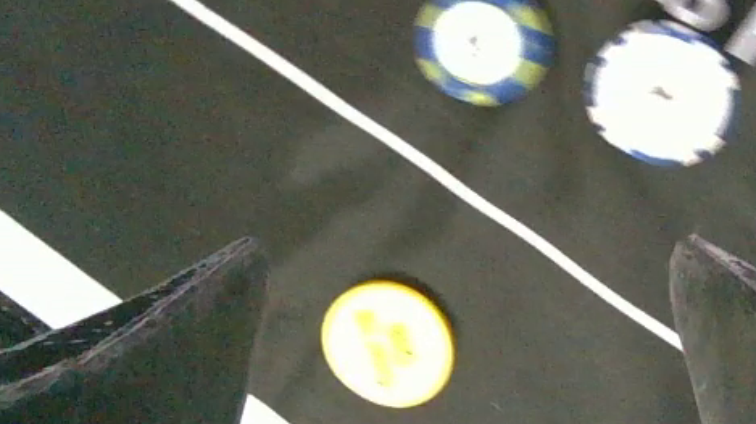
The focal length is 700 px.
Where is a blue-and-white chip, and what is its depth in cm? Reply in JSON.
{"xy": [486, 39], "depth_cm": 23.7}
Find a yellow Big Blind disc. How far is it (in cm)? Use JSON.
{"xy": [386, 329], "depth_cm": 27.2}
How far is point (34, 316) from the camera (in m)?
0.310
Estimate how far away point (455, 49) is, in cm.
24.0
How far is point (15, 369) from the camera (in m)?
0.081
